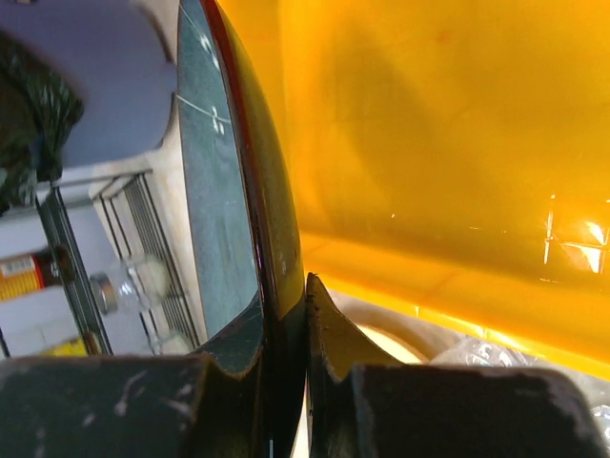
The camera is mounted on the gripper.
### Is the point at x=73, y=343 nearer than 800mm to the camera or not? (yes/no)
Yes.

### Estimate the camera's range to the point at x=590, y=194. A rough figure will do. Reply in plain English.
The scene depth at the point at x=590, y=194 is 207mm.

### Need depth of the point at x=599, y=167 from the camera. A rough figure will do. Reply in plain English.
In camera coordinates, the point at x=599, y=167 has a depth of 201mm.

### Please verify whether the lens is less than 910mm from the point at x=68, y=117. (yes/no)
Yes.

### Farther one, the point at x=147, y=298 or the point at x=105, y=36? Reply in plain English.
Out of the point at x=147, y=298 and the point at x=105, y=36, the one further from the camera is the point at x=147, y=298.

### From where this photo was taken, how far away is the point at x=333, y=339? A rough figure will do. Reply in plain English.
The camera sees the point at x=333, y=339 at a depth of 85mm.

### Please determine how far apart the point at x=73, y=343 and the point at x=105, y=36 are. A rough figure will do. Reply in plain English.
The distance from the point at x=73, y=343 to the point at x=105, y=36 is 418mm.

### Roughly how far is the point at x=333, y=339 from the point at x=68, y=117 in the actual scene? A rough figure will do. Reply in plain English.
A straight line from the point at x=333, y=339 to the point at x=68, y=117 would be 420mm long.

